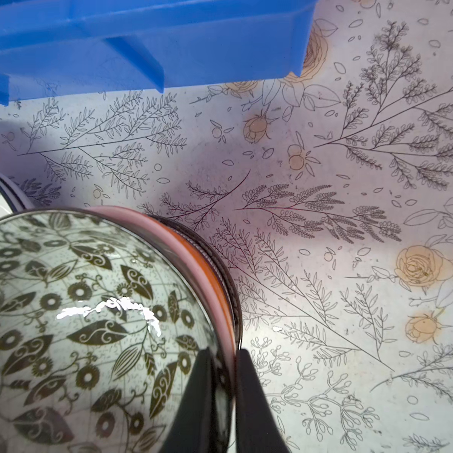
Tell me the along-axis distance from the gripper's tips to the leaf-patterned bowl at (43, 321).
Measured along the approach axis, the fingertips are short of the leaf-patterned bowl at (43, 321) by 3.6 cm.
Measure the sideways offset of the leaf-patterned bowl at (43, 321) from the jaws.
For the fingers to line up with the leaf-patterned bowl at (43, 321), the hand should shift 9.3 cm left.
